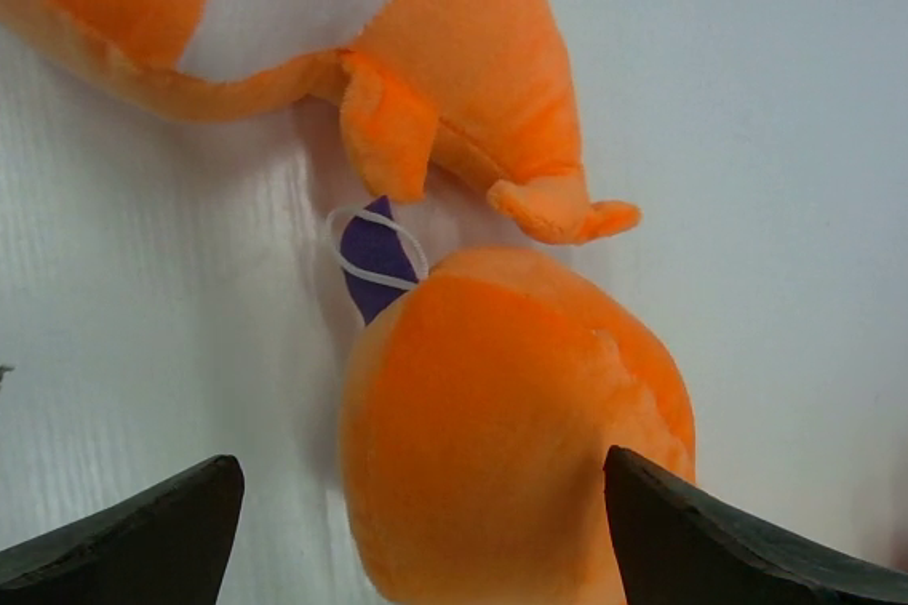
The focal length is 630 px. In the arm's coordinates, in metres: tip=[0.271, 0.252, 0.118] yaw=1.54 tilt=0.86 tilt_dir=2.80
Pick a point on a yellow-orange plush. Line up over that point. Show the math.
Yellow-orange plush: pixel (494, 384)
Where the gripper would land: (408, 459)
Offset right in the image ≈ 0.019 m
Offset up in the image ≈ 0.019 m
Image right, in the arm's axes = (cos(yaw), sin(yaw)) = (cos(1.54), sin(1.54)) = (0.031, 1.000)
Image up, in the arm's axes = (-sin(yaw), cos(yaw)) = (-1.000, 0.031)
Move = offset right * image right + offset up * image up = 0.019 * (0.031, 1.000) + 0.019 * (-1.000, 0.031) = (-0.018, 0.020) m
Target = tip + move = (0.271, 0.252) + (-0.018, 0.020) = (0.253, 0.272) m
Distance to move = sqrt((-0.018)^2 + 0.020^2) = 0.027 m
Lined up already (within 0.02 m)? 0.027 >= 0.02, so no
